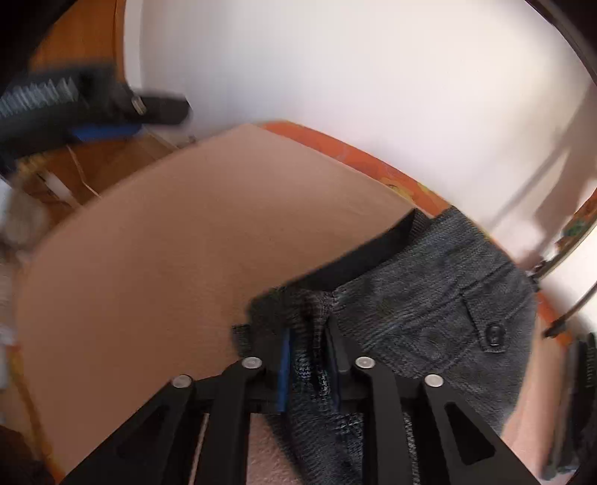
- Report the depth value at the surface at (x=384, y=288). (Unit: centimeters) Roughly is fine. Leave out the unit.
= 17
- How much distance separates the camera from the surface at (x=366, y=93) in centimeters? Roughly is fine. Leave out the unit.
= 28
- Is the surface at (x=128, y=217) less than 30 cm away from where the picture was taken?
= yes
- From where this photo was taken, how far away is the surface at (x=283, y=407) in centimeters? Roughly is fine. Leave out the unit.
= 6
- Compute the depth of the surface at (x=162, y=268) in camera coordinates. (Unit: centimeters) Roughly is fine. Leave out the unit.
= 17
